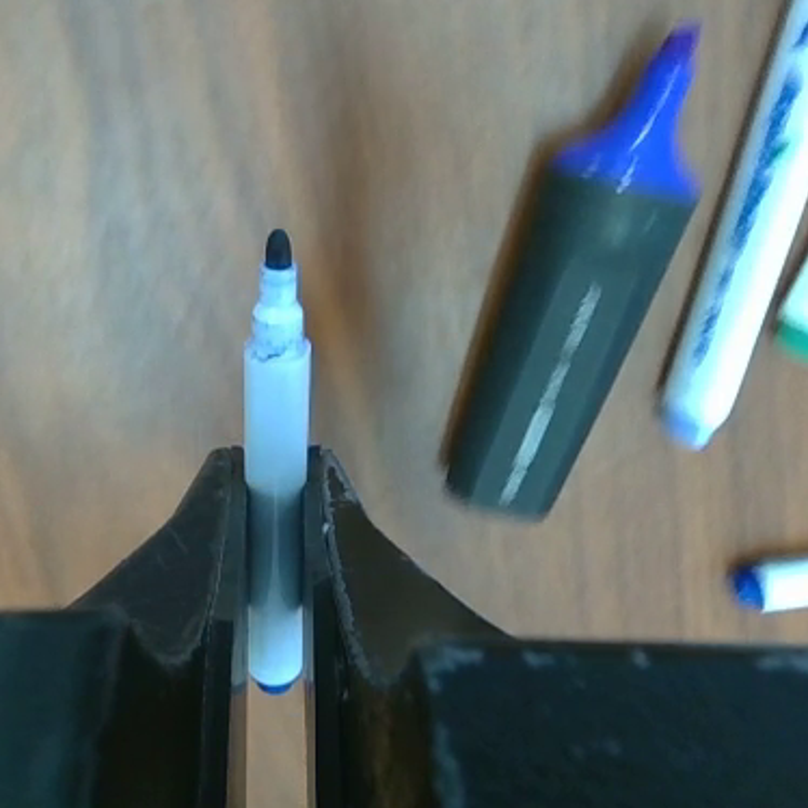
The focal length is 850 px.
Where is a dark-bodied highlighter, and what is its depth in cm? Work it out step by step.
Pixel: (616, 197)
Endpoints: (483, 506), (688, 27)
Size in the image = sqrt((688 - 483)^2 + (506 - 27)^2) = 521 px
Real size ≈ 9.7 cm
Distance from the camera = focal length * real size / size in the image = 850 * 9.7 / 521 = 15.8 cm
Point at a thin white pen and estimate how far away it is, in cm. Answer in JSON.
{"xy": [279, 348], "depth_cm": 11.1}
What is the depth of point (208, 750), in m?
0.078
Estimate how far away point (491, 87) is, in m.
0.157
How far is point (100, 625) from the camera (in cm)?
4.2
